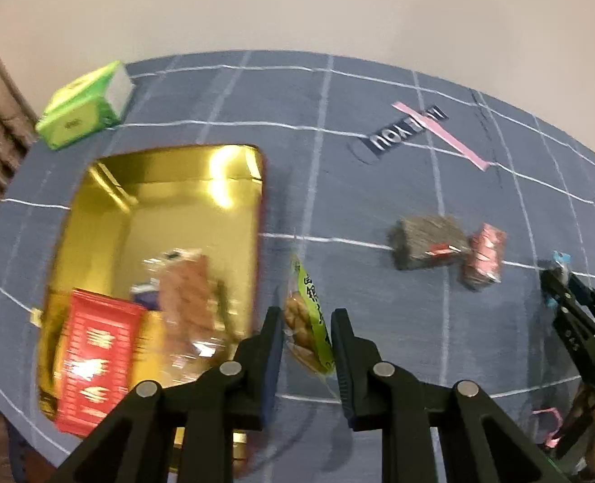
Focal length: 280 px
### whats closer to the camera pixel <508, 410> or pixel <363, 427>
Pixel <363, 427>, it seems.

### What is the depth value of pixel <288, 67>?
Roughly 33.2 cm from the viewpoint.

### Pixel <431, 358> is how far from the camera?
18.7 cm, roughly.

### Distance, pixel <288, 67> to pixel <192, 191>?
Just about 22.8 cm.

### camera to pixel <226, 256> distance pls
Roughly 22.1 cm.

### Between pixel <431, 358> and pixel <138, 218>, how far is it?
Roughly 28.5 cm in a straight line.

### In this picture, how far from the camera is pixel <192, 191>?
Looks like 24.6 cm.

